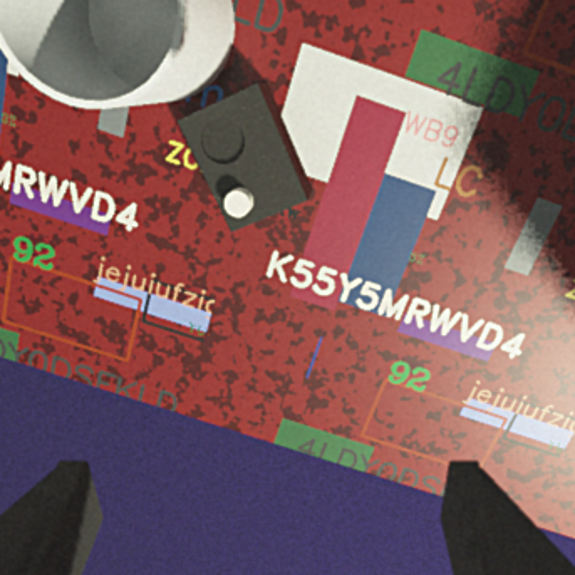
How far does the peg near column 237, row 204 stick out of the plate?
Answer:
1.1 centimetres
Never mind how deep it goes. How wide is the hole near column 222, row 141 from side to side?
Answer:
2.4 centimetres
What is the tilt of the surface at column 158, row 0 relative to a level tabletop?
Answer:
0 degrees
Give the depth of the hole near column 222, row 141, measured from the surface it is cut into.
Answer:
0.3 centimetres
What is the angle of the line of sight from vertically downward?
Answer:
20 degrees
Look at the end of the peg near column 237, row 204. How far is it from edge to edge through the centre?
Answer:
1.4 centimetres
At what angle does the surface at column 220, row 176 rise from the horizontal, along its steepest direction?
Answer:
0 degrees
